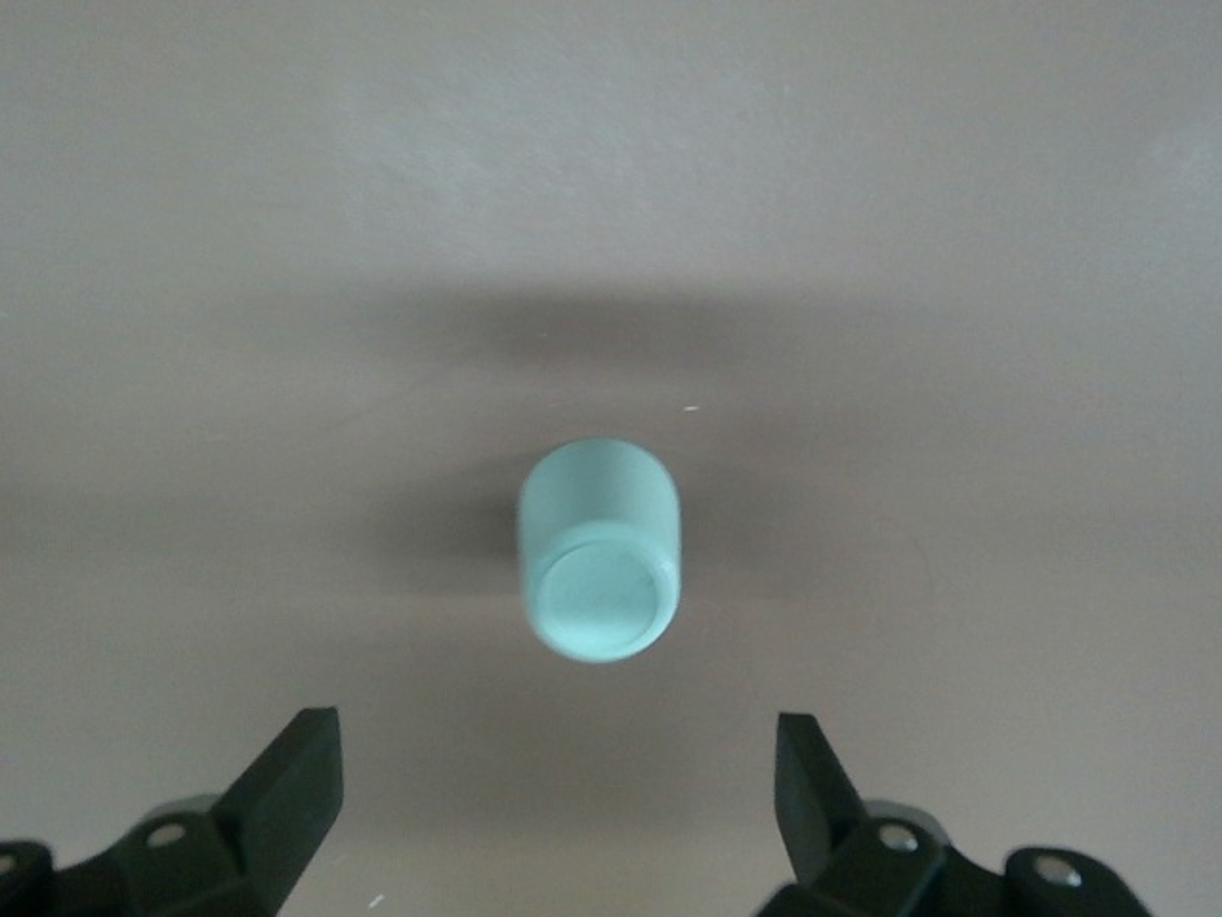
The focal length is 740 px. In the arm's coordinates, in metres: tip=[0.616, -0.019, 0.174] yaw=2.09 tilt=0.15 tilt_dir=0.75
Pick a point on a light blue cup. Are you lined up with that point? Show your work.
Light blue cup: at (600, 501)
Spot straight below the gripper: (572, 564)
Gap right in the image ≈ 0.011 m
Gap up in the image ≈ 0.012 m
Image right, in the arm's axes = (cos(yaw), sin(yaw)) = (cos(2.09), sin(2.09)) = (-0.496, 0.868)
Image up, in the arm's axes = (-sin(yaw), cos(yaw)) = (-0.868, -0.496)
Move = gap right * image right + gap up * image up = 0.011 * (-0.496, 0.868) + 0.012 * (-0.868, -0.496) = (-0.016, 0.004) m
New position = tip + move = (0.616, -0.019) + (-0.016, 0.004) = (0.600, -0.015) m
Distance to move = sqrt((-0.016)^2 + 0.004^2) = 0.016 m
Lined up (within 0.02 m)? 0.016 < 0.02, so yes
